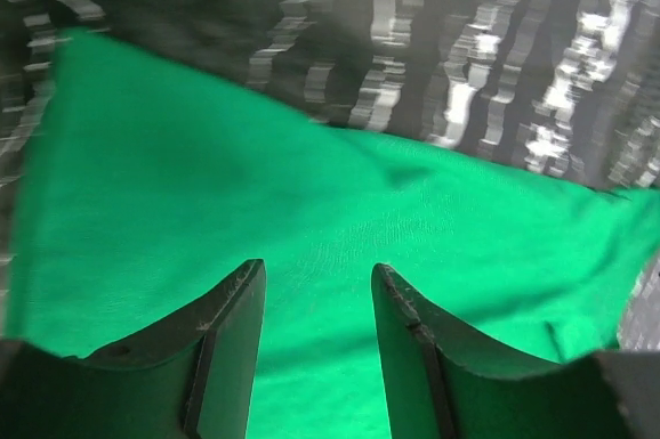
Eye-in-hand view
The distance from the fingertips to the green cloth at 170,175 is 60 mm.
